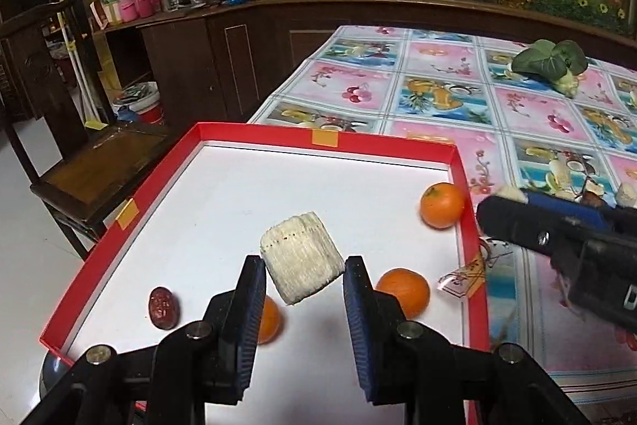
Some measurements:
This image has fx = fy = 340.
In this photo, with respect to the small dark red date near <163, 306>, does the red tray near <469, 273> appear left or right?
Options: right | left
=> right
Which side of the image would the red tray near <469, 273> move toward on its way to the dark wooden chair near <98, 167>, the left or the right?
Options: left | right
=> left
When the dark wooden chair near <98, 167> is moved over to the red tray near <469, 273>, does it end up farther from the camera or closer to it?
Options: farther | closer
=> closer
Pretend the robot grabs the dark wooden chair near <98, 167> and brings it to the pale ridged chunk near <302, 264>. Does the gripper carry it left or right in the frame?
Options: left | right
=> right
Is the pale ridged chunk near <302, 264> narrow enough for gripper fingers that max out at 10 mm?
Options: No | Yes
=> No
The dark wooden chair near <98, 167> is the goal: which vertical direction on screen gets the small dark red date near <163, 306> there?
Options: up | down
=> up
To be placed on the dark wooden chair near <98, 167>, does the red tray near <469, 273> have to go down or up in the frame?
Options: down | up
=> up
